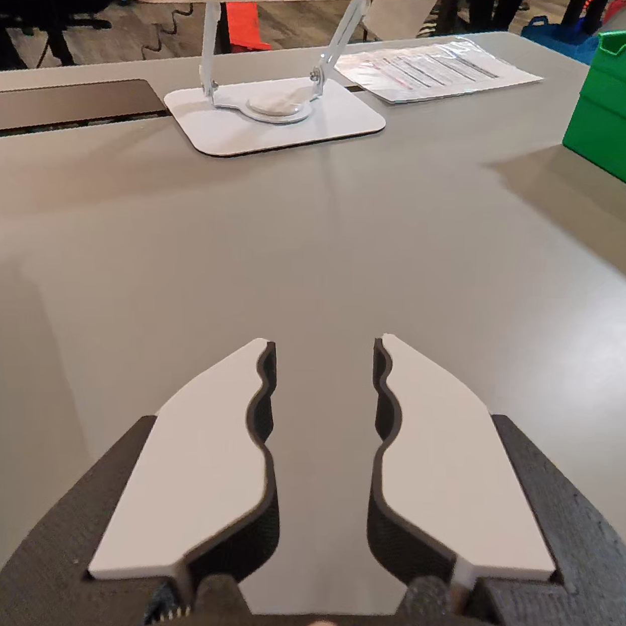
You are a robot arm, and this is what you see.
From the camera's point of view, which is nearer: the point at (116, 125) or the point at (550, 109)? The point at (116, 125)
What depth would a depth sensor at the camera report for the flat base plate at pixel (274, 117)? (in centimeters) ~49.3 cm
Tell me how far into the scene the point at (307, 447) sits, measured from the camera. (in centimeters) ~21.4 cm
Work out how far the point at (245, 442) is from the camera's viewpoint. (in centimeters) ~8.3 cm
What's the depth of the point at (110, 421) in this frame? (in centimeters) ~22.1 cm
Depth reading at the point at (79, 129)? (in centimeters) ~46.3 cm
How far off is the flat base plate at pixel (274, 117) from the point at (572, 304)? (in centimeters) ~36.8 cm
